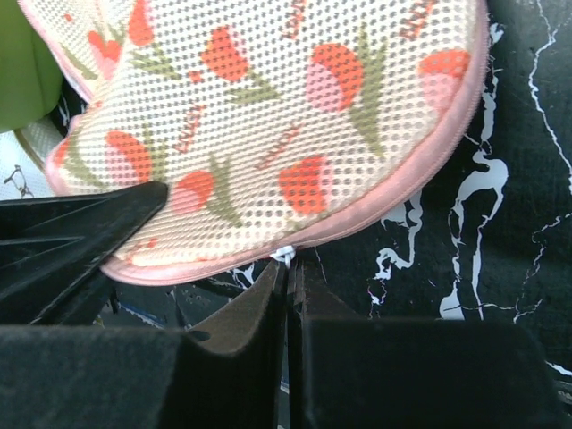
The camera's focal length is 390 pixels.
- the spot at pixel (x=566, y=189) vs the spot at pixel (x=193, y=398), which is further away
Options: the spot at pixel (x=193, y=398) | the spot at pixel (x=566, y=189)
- the spot at pixel (x=566, y=189)
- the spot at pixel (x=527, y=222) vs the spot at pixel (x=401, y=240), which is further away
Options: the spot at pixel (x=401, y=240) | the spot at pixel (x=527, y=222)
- the spot at pixel (x=401, y=240)
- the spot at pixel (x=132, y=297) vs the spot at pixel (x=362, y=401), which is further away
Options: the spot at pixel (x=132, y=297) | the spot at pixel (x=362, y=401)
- the spot at pixel (x=132, y=297)
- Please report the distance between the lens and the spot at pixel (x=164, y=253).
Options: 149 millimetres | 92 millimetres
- 149 millimetres
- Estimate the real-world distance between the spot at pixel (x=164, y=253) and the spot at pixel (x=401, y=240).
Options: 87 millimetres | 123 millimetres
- 123 millimetres
